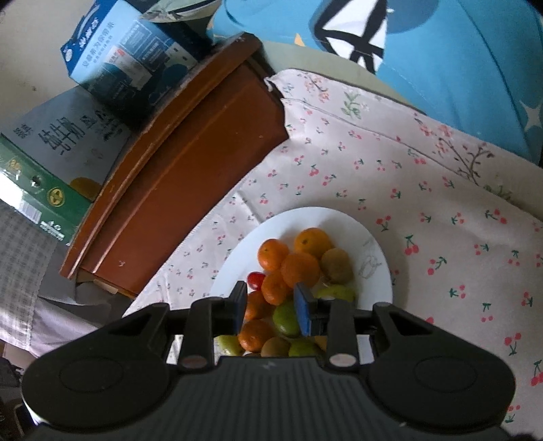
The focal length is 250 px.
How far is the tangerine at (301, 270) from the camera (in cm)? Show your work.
Actual size ≈ 3.2 cm
Endpoints: (280, 270), (320, 270)
Size in the image = 320 − 280 = 40 px
Distance from the camera = focal length × actual size / size in the image = 250 × 3.2 / 40 = 20.0 cm
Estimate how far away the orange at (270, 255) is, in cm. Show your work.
Actual size ≈ 3.1 cm
Endpoints: (263, 268), (279, 240)
Size in the image = √((279 − 263)² + (268 − 240)²) = 32 px
Distance from the camera = focal length × actual size / size in the image = 250 × 3.1 / 32 = 24.2 cm
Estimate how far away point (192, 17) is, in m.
0.299
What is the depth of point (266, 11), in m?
0.167
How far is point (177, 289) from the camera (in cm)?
35.8
